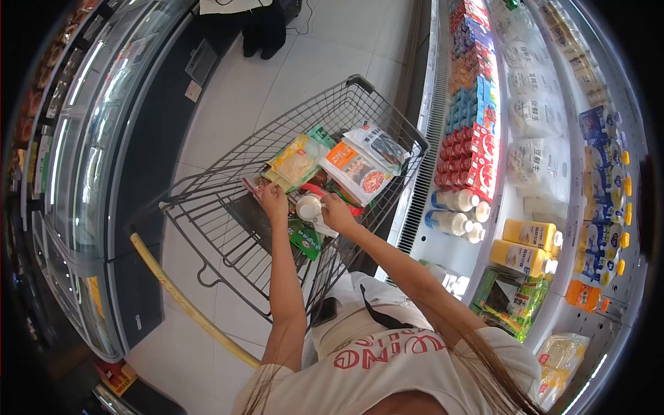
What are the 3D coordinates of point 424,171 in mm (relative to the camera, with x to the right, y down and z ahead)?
(424, -172, 891)

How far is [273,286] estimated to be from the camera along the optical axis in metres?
0.429

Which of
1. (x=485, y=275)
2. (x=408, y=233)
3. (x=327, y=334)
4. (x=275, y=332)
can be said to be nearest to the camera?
(x=275, y=332)

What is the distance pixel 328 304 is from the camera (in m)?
0.528

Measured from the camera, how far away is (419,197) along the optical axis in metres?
0.894

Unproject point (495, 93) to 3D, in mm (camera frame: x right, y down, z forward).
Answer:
(729, -516, 627)

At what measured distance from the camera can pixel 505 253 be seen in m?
0.490

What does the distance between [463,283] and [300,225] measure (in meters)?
0.676

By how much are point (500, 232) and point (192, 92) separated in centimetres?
184.5

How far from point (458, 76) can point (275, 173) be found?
99.8 cm

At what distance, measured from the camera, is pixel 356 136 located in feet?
2.463

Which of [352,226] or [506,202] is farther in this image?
[506,202]

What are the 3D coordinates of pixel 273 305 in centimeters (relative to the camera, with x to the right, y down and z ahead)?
(-11.9, 20.0, 39.9)

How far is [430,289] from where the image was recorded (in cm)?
34.0

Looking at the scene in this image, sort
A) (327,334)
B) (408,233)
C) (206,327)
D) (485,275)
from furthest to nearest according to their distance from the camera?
(408,233) > (485,275) > (327,334) > (206,327)

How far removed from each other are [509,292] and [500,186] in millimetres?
362

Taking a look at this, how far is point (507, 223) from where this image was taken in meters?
0.539

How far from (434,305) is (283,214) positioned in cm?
38.9

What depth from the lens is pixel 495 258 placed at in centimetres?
52.6

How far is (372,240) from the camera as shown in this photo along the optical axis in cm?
44.9

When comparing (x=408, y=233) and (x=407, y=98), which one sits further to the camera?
(x=407, y=98)

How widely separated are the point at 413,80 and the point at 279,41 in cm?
100.6

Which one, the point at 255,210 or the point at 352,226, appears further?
the point at 255,210
